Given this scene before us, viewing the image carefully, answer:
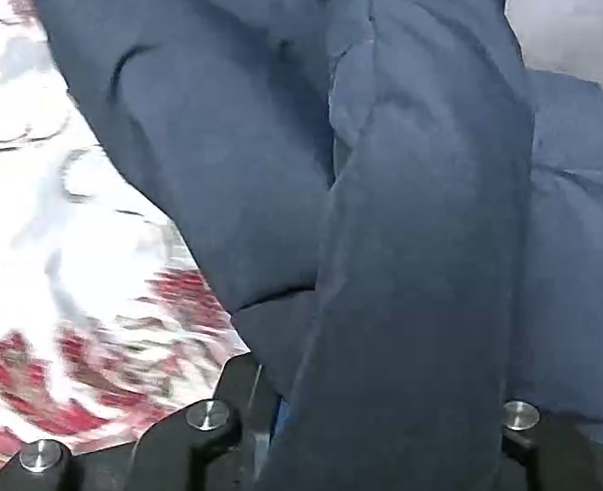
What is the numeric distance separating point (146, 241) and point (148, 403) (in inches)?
2.97

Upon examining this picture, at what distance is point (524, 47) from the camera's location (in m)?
1.961

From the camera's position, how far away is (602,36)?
6.142 feet

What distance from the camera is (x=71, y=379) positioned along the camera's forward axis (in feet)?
0.662

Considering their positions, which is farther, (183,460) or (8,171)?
(8,171)

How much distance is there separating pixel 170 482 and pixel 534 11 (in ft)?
7.041

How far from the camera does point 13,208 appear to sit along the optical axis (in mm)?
224

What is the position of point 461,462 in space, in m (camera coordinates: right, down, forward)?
(0.021, 0.030, 0.069)

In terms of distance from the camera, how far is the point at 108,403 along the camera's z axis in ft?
0.675

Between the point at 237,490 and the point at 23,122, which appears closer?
the point at 237,490

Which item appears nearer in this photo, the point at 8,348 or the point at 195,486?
the point at 195,486

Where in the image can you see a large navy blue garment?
(411,169)

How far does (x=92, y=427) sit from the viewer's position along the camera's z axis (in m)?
0.195

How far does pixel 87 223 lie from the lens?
23.9cm

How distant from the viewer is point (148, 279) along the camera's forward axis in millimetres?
245

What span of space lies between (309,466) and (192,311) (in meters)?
0.186

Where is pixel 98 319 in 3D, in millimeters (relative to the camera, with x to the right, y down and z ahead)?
(-85, 33, 223)
